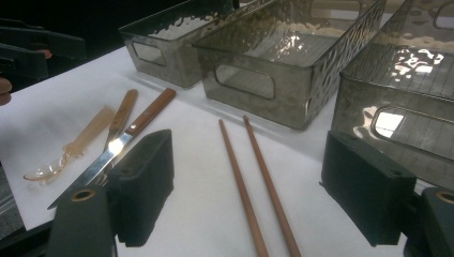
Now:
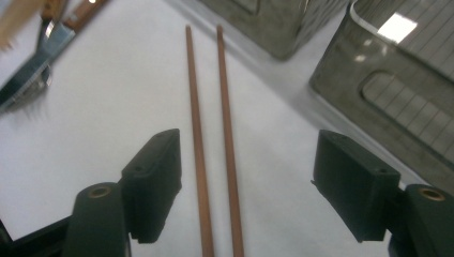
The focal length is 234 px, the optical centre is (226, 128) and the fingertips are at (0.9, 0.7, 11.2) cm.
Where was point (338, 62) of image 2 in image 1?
[346, 112]
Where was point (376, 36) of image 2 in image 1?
[373, 86]
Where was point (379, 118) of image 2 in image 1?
[395, 147]
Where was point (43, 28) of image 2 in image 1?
[109, 137]
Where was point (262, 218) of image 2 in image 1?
out of view
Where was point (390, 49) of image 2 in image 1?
[386, 90]
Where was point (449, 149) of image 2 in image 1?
out of view
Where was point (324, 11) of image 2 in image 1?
[323, 91]
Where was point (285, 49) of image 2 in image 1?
[301, 121]
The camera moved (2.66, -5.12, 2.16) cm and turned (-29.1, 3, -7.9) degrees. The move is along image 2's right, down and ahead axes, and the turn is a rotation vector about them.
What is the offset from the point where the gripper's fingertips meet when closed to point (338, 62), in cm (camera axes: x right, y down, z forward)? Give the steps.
Match in image 1: (346, 112)
Lens distortion: small
With the camera's turn undone = (346, 112) rotated by (29.1, -3, 7.9) degrees = (359, -1)
Disparity in y = -1 − 62 = -63 px
Pixels from centre = -1 − 128 = -129 px
Depth = (focal length × move down − pixels from centre × move ahead) / disparity = (234 × (-5.12) − (-129) × 2.16) / (-63) = (-1198.08 − (-278.64)) / (-63) = -919.44 / (-63) = 14.6 cm
Right of the camera = (x − centre x) × depth / focal length = (338 − 226) × 14.6 / 234 = 7.0 cm
Down from the camera = (y − centre y) × depth / focal length = (62 − 128) × 14.6 / 234 = -4.1 cm
From the fingertips = (right, down, depth) − fingertips = (7.0, -4.1, 14.6) − (0.9, 0.7, 11.2) = (6.1, -4.8, 3.4) cm
Between the fingers? no
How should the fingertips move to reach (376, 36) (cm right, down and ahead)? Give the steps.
Match in image 1: (373, 86)
Lens distortion: small
With the camera's turn undone = (373, 86) rotated by (29.1, -3, 7.9) degrees = (402, -31)
Disparity in y = -31 − 36 = -67 px
Pixels from centre = -31 − 128 = -159 px
Depth = (focal length × move down − pixels from centre × move ahead) / disparity = (234 × (-5.12) − (-159) × 2.16) / (-67) = (-1198.08 − (-343.44)) / (-67) = -854.64 / (-67) = 12.8 cm
Right of the camera = (x − centre x) × depth / focal length = (376 − 226) × 12.8 / 234 = 8.2 cm
Down from the camera = (y − centre y) × depth / focal length = (36 − 128) × 12.8 / 234 = -5.0 cm
From the fingertips = (right, down, depth) − fingertips = (8.2, -5.0, 12.8) − (0.9, 0.7, 11.2) = (7.3, -5.7, 1.6) cm
Between the fingers? no
